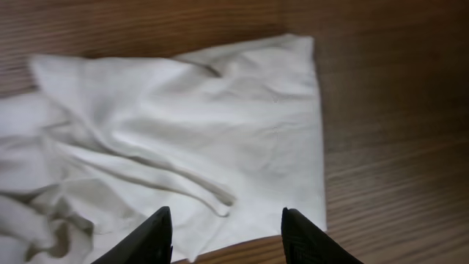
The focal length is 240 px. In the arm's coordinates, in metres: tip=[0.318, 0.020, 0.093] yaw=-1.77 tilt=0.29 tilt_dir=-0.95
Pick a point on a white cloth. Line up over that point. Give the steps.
White cloth: pixel (185, 132)
Going straight down, the gripper lands at: (211, 159)
Error right in the picture: about -0.017 m
Error up in the picture: about 0.019 m
Picture right, in the arm's axes = (cos(yaw), sin(yaw)) = (cos(-1.77), sin(-1.77)) = (-0.198, -0.980)
Picture up, in the arm's axes = (-sin(yaw), cos(yaw)) = (0.980, -0.198)
Move = error right * picture right + error up * picture up = -0.017 * (-0.198, -0.980) + 0.019 * (0.980, -0.198) = (0.022, 0.013) m
Target = tip + move = (0.318, 0.020) + (0.022, 0.013) = (0.340, 0.033) m
Length of the move = sqrt(0.022^2 + 0.013^2) = 0.026 m
Already lined up (within 0.02 m)? 0.026 >= 0.02, so no
